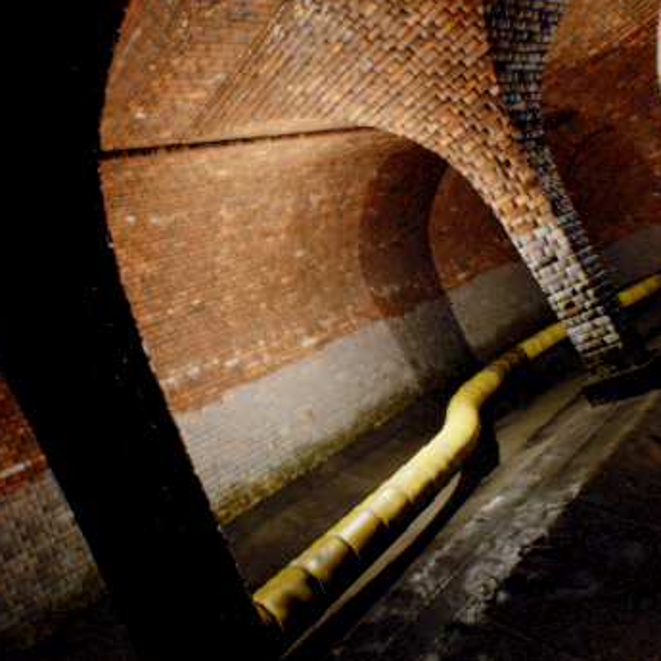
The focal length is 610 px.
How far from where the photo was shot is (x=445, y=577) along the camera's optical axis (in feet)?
12.8

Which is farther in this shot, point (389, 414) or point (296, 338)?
point (389, 414)

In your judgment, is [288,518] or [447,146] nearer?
[447,146]

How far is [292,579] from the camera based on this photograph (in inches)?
179

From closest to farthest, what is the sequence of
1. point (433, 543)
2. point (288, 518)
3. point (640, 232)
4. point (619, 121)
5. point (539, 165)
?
point (433, 543), point (539, 165), point (288, 518), point (619, 121), point (640, 232)

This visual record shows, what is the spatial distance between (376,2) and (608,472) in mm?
4206

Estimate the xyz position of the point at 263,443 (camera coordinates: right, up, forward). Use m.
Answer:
(-1.02, -1.67, 9.06)

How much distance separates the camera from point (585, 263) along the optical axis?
20.1ft

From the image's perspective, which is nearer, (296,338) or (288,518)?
(288,518)

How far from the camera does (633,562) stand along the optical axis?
3.59m

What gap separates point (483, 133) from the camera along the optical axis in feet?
20.0

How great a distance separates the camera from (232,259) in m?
9.21

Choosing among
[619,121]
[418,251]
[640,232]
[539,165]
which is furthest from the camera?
[640,232]

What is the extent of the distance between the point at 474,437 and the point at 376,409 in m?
3.53

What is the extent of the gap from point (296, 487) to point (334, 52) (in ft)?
19.5

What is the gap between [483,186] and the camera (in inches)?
250

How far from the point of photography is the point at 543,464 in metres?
5.22

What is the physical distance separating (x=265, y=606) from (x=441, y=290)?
9.75 m

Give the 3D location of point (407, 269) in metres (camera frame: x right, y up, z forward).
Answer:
(1.52, 1.26, 12.61)

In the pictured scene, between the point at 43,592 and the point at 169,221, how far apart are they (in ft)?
15.3

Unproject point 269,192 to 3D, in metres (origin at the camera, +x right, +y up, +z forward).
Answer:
(-0.93, 2.06, 9.05)

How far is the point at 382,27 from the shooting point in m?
5.52

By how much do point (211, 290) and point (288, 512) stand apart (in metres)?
3.38
